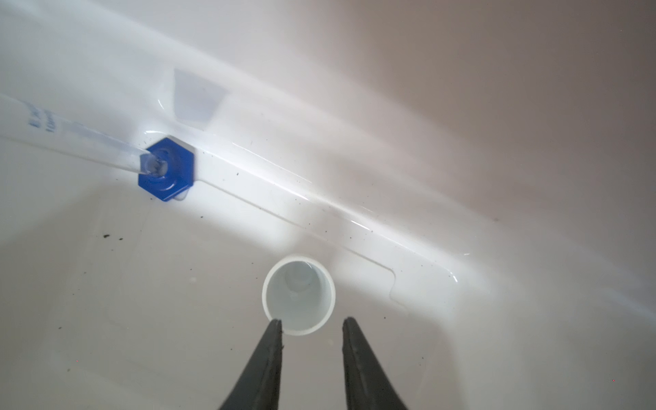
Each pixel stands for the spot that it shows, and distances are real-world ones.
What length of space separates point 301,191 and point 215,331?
0.385ft

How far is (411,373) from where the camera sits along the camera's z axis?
178 mm

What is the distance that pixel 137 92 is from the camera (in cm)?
17.1

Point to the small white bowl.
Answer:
(299, 295)

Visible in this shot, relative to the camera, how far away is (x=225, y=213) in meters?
0.171

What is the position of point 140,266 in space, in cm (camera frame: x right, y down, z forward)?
(-12.6, 4.6, 17.0)

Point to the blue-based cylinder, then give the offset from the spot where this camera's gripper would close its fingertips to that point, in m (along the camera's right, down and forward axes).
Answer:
[166,173], offset (-0.102, -0.068, 0.068)

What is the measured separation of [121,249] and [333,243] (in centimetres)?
15.6

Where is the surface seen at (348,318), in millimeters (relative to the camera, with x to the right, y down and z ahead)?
(15, 45, 92)

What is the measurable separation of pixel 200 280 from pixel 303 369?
0.332 feet

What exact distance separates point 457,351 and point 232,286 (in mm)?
184

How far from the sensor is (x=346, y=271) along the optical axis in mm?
175

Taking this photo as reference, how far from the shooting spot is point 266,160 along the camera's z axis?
174mm

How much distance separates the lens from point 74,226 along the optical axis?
0.170 metres

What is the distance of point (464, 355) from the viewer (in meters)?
0.182

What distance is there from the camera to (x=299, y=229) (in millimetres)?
173
